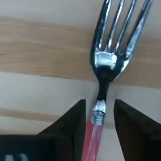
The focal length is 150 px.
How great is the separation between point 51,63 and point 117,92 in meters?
0.050

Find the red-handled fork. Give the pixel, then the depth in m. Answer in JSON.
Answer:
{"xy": [113, 53], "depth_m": 0.092}

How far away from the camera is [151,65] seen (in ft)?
0.309

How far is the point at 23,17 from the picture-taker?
87 millimetres

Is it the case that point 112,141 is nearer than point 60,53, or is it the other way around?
point 60,53

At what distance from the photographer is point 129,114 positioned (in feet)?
0.251

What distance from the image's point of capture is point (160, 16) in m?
0.081

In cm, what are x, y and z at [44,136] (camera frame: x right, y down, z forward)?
(-0.8, 1.3, 3.4)

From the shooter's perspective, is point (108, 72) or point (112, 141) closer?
point (108, 72)

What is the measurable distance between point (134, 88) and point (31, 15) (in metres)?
0.082

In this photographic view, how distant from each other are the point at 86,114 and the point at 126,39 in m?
0.061

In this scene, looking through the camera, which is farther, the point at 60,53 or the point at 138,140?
the point at 60,53

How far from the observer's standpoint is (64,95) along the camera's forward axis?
109 mm

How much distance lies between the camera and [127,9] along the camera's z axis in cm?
8.1

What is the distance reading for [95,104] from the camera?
0.334 ft

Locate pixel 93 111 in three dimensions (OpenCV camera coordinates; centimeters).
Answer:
(1.0, 2.2, 10.2)

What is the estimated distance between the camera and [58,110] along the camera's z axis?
11.6 cm

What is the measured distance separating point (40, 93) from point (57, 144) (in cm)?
7.9
